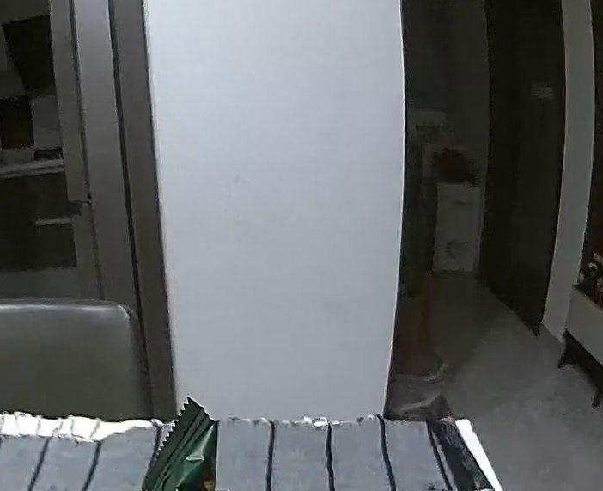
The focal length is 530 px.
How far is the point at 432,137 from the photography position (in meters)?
3.409

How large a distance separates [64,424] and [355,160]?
0.924 metres

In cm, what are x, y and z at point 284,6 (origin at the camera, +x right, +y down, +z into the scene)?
(-1.1, -55.7, 114.7)

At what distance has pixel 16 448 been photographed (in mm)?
474

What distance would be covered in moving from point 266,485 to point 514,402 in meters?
1.771

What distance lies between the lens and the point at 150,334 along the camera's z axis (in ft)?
4.403

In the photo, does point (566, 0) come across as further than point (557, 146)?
No

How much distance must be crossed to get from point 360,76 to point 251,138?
0.299 meters

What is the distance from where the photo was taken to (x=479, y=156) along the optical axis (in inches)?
130.41

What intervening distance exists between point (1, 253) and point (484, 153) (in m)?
3.224

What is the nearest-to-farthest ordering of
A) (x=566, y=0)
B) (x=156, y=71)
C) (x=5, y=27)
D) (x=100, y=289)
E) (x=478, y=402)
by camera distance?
(x=156, y=71)
(x=100, y=289)
(x=478, y=402)
(x=566, y=0)
(x=5, y=27)

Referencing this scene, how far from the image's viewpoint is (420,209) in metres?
3.424

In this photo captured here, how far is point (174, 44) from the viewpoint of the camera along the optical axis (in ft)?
3.772

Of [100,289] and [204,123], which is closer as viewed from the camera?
[204,123]

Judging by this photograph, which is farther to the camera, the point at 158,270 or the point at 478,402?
the point at 478,402

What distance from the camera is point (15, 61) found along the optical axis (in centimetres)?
305.2

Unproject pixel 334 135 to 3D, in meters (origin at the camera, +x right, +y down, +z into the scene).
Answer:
(0.084, -0.260, 1.238)

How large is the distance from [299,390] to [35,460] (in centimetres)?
100.8

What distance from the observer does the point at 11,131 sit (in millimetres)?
3302

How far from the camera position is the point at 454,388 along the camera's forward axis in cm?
201.8

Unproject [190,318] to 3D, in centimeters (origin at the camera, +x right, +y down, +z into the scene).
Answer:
(-28.6, 18.7, 133.5)

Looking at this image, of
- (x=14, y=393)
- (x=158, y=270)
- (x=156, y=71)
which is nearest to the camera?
(x=14, y=393)

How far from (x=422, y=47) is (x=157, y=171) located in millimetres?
2655
